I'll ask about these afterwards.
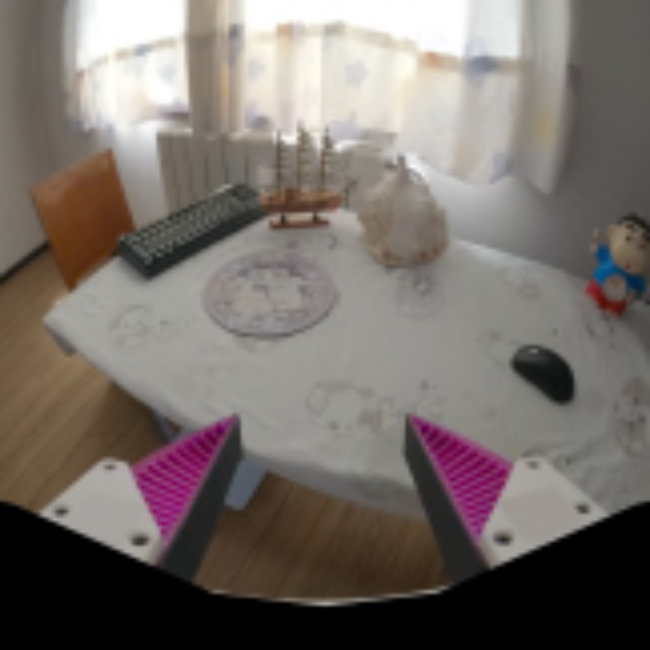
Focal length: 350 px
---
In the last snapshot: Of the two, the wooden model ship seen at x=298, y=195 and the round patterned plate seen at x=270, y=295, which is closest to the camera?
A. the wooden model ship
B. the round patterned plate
B.
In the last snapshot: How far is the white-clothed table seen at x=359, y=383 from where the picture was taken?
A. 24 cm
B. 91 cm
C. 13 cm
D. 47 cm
D.
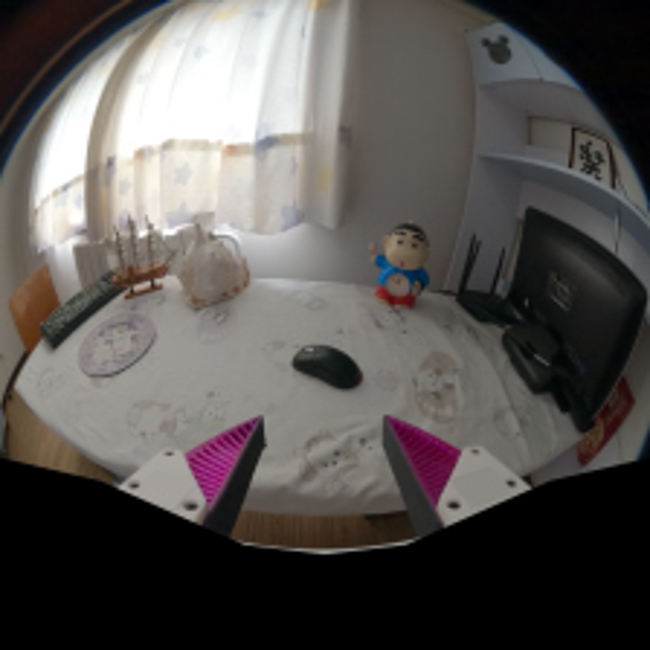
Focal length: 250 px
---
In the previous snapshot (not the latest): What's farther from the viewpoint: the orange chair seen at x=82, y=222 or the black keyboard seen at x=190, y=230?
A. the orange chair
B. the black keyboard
A.
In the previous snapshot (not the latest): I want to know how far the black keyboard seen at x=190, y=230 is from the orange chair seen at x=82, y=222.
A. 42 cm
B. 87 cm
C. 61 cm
C.
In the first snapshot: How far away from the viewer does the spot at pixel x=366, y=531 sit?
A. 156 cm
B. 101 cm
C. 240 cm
B.
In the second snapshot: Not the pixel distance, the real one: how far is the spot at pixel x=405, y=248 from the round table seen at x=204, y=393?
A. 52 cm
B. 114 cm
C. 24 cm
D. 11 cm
A.
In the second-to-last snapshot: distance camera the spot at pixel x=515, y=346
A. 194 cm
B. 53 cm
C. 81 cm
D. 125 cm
B.
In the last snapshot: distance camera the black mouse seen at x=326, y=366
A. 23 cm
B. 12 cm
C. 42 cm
C.
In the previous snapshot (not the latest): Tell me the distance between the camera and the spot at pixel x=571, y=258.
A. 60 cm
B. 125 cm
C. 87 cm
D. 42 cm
C.
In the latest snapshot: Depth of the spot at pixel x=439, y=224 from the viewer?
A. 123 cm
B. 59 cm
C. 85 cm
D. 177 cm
C.
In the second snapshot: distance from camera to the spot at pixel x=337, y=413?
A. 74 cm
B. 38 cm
B.
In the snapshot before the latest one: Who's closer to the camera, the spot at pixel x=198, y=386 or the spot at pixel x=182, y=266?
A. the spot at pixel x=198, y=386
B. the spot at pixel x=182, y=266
A.
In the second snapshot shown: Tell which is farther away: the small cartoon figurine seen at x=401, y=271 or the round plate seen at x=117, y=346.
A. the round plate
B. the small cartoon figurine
B.
